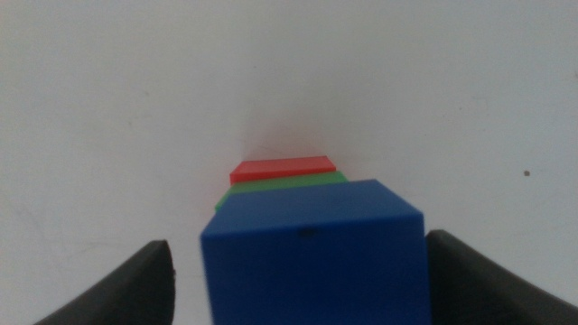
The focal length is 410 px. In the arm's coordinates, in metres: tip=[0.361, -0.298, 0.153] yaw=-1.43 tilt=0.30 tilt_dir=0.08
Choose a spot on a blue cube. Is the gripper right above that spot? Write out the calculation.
Blue cube: pixel (316, 255)
Going straight down, the gripper lands at: (306, 263)
Gap right in the image ≈ 0.002 m
Gap up in the image ≈ 0.006 m
Image right, in the arm's axes = (cos(yaw), sin(yaw)) = (cos(-1.43), sin(-1.43)) = (0.140, -0.990)
Image up, in the arm's axes = (-sin(yaw), cos(yaw)) = (0.990, 0.140)
Move = gap right · image right + gap up · image up = 0.002 · (0.140, -0.990) + 0.006 · (0.990, 0.140) = (0.006, -0.001) m
Goal = tip + move = (0.361, -0.298) + (0.006, -0.001) = (0.367, -0.299) m
Distance to move = √(0.006² + (-0.001)²) = 0.006 m
Lined up (within 0.02 m)? 0.006 < 0.02, so yes
